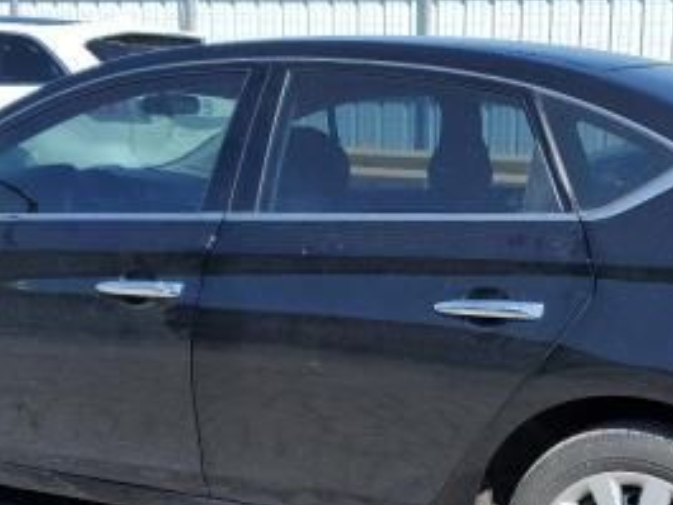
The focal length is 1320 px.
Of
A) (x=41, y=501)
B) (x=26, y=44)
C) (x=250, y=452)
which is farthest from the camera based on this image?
(x=26, y=44)

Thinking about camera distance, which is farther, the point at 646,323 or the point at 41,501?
the point at 41,501

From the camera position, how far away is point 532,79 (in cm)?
341

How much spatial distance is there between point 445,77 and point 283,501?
4.08ft

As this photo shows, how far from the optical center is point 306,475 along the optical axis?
3.58 metres

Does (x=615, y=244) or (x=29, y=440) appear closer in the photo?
(x=615, y=244)

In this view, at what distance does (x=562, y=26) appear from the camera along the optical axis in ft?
43.4

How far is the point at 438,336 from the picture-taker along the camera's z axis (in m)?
3.31

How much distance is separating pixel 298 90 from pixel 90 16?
13.0m

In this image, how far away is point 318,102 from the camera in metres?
3.72

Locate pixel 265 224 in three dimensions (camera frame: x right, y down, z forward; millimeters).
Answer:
(-193, -75, 3642)

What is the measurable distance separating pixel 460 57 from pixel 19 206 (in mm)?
1474

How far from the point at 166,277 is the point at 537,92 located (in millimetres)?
1154

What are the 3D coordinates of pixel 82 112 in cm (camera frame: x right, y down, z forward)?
(-77, -42, 409)

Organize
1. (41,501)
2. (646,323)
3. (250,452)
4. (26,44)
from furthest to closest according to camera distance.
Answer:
1. (26,44)
2. (41,501)
3. (250,452)
4. (646,323)

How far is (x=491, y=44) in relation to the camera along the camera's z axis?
367 cm

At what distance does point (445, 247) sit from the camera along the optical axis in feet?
11.0

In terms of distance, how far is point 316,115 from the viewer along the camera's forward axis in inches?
146

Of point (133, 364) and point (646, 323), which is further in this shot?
point (133, 364)

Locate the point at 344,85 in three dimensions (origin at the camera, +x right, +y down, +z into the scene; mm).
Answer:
(23, -463, 3690)

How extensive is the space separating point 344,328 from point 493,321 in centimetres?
43

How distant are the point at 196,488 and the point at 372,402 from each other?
66 centimetres

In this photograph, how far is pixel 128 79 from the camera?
158 inches
